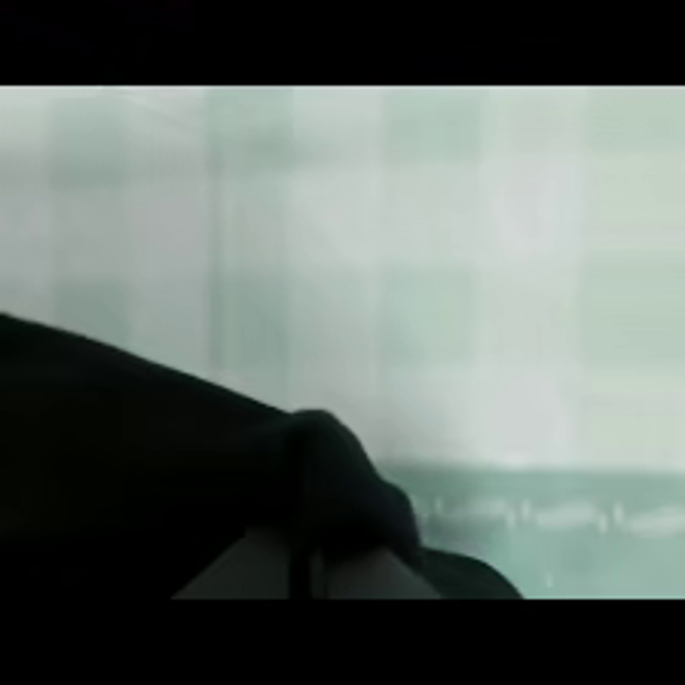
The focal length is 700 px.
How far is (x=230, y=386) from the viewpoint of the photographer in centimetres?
33.3

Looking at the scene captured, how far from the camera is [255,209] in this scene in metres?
0.32

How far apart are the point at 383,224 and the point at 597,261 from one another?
89 mm

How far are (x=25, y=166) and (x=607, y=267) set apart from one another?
10.92 inches

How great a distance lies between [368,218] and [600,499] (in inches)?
6.09

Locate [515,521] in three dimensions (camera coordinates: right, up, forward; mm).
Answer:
(94, -61, 302)

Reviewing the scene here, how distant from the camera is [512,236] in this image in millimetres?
293

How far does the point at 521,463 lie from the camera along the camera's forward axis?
0.980 ft

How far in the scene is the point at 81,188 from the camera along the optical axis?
0.34 meters

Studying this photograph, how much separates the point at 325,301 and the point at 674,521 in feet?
0.56

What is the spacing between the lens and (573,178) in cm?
28.6

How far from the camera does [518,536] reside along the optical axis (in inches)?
11.89

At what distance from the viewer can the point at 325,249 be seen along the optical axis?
31.5 centimetres

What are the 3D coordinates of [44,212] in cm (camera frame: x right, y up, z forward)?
(-12.7, 8.4, 35.2)

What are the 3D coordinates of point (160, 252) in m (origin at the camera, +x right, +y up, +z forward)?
(-0.066, 0.062, 0.337)

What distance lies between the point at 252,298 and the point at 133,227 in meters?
0.07

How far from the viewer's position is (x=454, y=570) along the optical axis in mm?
305

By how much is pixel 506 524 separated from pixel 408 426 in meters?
0.06
